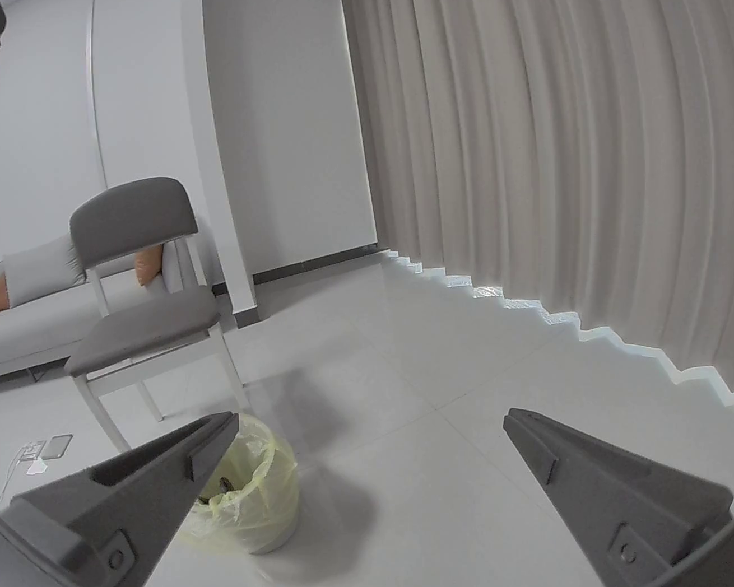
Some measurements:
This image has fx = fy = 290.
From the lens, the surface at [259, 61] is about 172.6cm away.
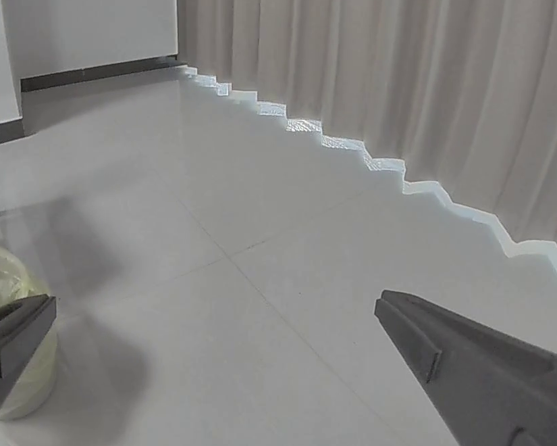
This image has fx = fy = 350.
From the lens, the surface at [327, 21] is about 123.8cm away.
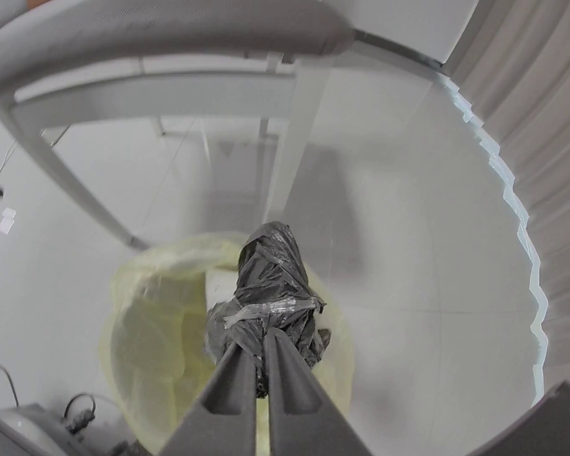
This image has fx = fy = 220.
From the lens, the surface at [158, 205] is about 49.7cm away.
